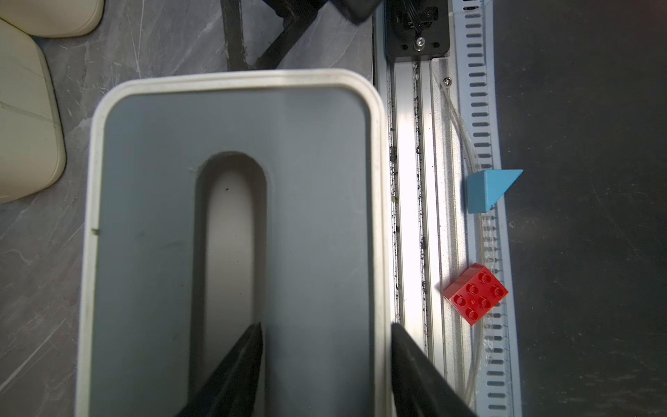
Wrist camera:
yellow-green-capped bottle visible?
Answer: no
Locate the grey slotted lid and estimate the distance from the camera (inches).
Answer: <316, 180>, 3.4 inches
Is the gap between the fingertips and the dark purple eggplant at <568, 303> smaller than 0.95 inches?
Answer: I can't spot any dark purple eggplant.
